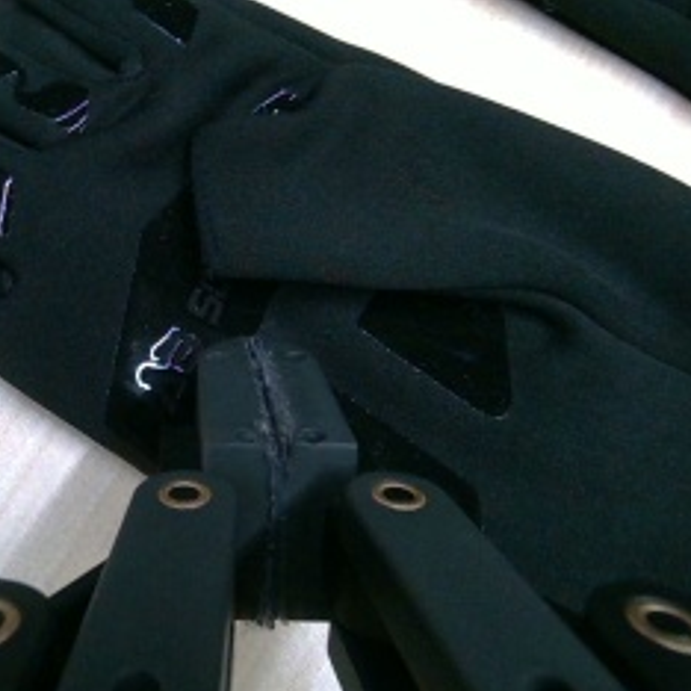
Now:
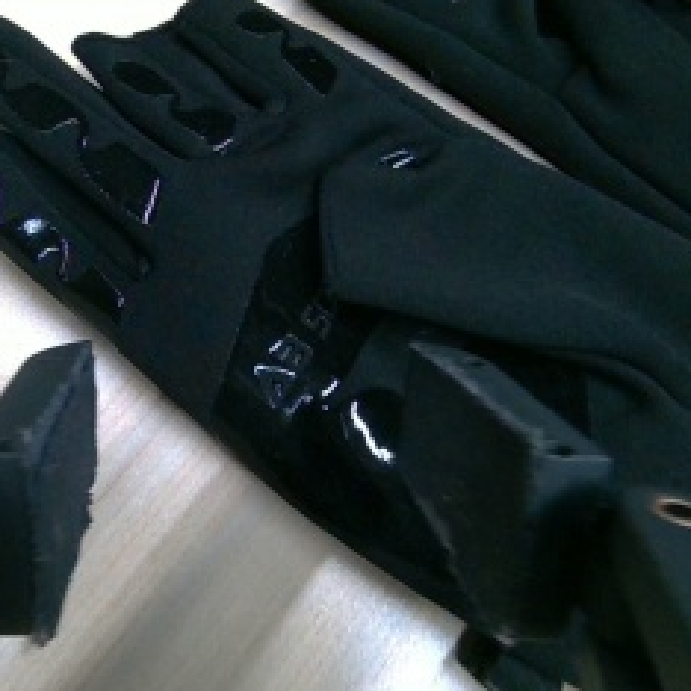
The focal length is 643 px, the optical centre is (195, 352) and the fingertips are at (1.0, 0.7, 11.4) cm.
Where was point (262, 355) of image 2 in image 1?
[148, 357]
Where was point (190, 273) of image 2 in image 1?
[58, 279]
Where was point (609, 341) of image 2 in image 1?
[522, 271]
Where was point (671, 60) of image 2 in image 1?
out of view
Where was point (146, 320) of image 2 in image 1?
[19, 339]
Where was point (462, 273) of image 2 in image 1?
[355, 226]
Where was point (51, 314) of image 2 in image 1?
out of view
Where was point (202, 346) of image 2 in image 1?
[82, 359]
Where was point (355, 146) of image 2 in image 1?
[228, 96]
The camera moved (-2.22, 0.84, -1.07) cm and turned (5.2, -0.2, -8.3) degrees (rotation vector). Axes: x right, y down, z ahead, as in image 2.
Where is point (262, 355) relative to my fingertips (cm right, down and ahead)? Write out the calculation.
Same point in image 1: (148, 357)
Lens distortion: small
Without the rotation = (148, 357) rotated by (-5.2, 0.2, 8.3) degrees = (146, 409)
Disparity in x = 146 - 262 = -116 px
Pixels from centre = 146 - 195 = -49 px
Depth = (focal length * move right - pixels from centre * move ahead) / disparity = (643 * (-2.22) - (-49) * (-1.07)) / (-116) = (-1427.46 - 52.43) / (-116) = -1479.89 / (-116) = 12.8 cm
Right of the camera = (x - centre x) * depth / focal length = (262 - 195) * 12.8 / 643 = 1.3 cm
Down from the camera = (y - centre y) * depth / focal length = (355 - 352) * 12.8 / 643 = 0.1 cm
Offset = (right, down, depth) - fingertips = (1.3, 0.1, 12.8) - (1.0, 0.7, 11.4) = (0.3, -0.6, 1.4) cm
Between the fingers? no
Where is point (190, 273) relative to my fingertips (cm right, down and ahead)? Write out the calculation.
Same point in image 1: (58, 279)
Lens distortion: small
Without the rotation = (58, 279) rotated by (-5.2, 0.2, 8.3) degrees = (69, 319)
Disparity in x = 69 - 190 = -121 px
Pixels from centre = 69 - 195 = -126 px
Depth = (focal length * move right - pixels from centre * move ahead) / disparity = (643 * (-2.22) - (-126) * (-1.07)) / (-121) = (-1427.46 - 134.82) / (-121) = -1562.28 / (-121) = 12.9 cm
Right of the camera = (x - centre x) * depth / focal length = (190 - 195) * 12.9 / 643 = -0.1 cm
Down from the camera = (y - centre y) * depth / focal length = (273 - 352) * 12.9 / 643 = -1.6 cm
Offset = (right, down, depth) - fingertips = (-0.1, -1.6, 12.9) - (1.0, 0.7, 11.4) = (-1.1, -2.3, 1.5) cm
Between the fingers? no
